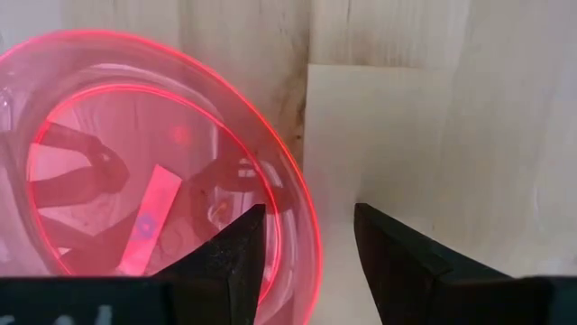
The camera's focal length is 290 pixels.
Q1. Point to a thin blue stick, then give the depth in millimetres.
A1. can't see any thin blue stick

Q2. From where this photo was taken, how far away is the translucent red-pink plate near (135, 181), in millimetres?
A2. 117 mm

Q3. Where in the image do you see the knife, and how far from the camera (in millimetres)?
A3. can't see any knife

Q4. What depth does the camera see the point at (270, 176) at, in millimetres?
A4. 104 mm

